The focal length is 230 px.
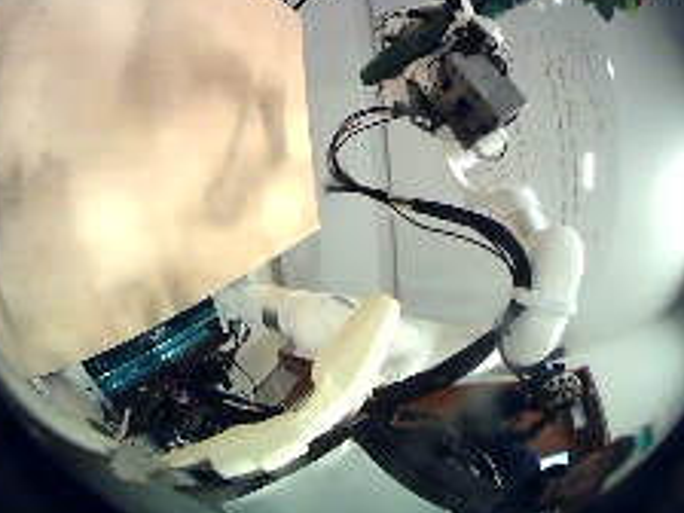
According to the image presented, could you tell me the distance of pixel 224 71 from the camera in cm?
34.7

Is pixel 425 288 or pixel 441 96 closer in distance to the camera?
pixel 441 96

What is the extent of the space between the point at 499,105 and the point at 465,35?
0.290 ft

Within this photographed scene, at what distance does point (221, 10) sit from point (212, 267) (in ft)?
1.85

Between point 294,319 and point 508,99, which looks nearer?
point 508,99

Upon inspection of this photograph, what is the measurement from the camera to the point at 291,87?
0.56 m

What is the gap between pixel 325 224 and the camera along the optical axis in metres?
1.37

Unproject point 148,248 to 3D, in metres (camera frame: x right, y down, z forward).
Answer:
(-0.310, 0.019, 0.320)

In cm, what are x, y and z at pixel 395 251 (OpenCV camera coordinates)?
(29.0, -1.7, 129.2)

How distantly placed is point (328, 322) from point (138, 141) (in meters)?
0.40

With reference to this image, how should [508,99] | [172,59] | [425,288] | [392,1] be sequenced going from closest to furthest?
[508,99] → [172,59] → [392,1] → [425,288]

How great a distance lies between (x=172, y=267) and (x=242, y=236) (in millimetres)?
178

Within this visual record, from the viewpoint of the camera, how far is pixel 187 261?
39.5 centimetres

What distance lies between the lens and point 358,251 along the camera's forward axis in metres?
1.37

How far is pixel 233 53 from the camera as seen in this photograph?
34.8cm

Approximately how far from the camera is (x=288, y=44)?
0.49 meters

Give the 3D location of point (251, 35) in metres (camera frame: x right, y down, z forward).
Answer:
(-0.244, -0.519, 0.368)

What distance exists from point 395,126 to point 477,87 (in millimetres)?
1011

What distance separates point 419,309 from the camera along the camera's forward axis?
1.40 m

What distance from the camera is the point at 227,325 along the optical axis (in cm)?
54.1

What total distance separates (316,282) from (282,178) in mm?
1034

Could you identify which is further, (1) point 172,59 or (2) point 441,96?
(1) point 172,59

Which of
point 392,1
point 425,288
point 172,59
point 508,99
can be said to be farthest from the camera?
point 425,288
